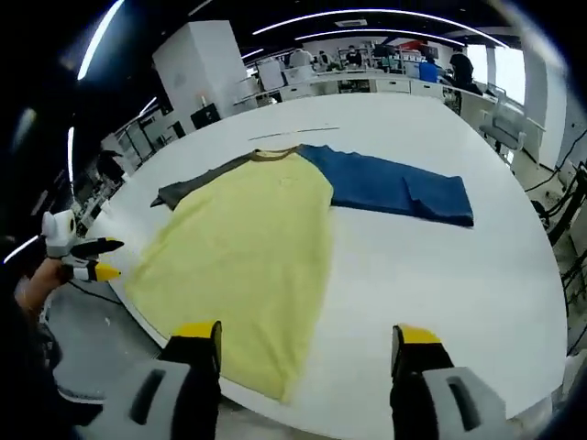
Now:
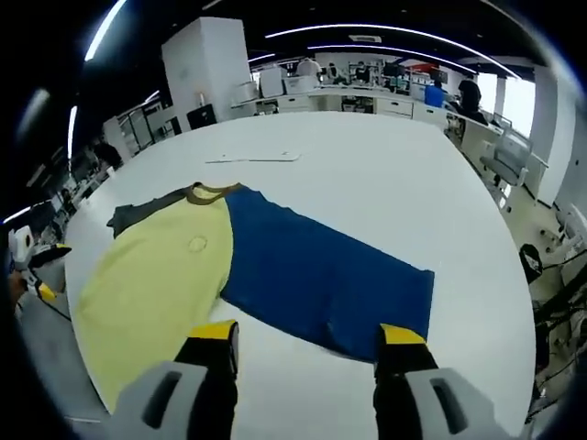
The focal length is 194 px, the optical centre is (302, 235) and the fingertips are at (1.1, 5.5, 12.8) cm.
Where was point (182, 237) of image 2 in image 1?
[266, 182]
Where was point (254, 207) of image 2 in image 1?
[327, 155]
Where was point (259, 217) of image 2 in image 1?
[335, 160]
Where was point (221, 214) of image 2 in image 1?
[301, 161]
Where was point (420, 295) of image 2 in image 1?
[458, 191]
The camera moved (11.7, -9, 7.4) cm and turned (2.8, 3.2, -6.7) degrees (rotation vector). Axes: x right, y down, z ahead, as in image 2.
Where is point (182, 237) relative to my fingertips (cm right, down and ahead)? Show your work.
Match in image 1: (266, 182)
Lens distortion: too large to triangulate
Depth by eye ≈ 25.8 cm
Right of the camera ≈ -18.4 cm
Down from the camera ≈ 0.4 cm
From the fingertips = (right, down, depth) − fingertips = (-18.4, 0.4, 25.8) − (1.1, 5.5, 12.8) = (-19.5, -5.1, 13.0) cm
If I closed now, would that point be between the fingertips? no
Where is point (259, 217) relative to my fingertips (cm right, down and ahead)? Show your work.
Match in image 1: (335, 160)
Lens distortion: too large to triangulate
Depth by eye ≈ 26.5 cm
Right of the camera = (x − centre x) × depth / focal length = (259 − 302) × 26.5 / 194 = -5.9 cm
Down from the camera = (y − centre y) × depth / focal length = (217 − 235) × 26.5 / 194 = -2.5 cm
From the fingertips = (right, down, depth) − fingertips = (-5.9, -2.5, 26.5) − (1.1, 5.5, 12.8) = (-7.0, -8.0, 13.7) cm
If I closed now, would that point be between the fingertips? no
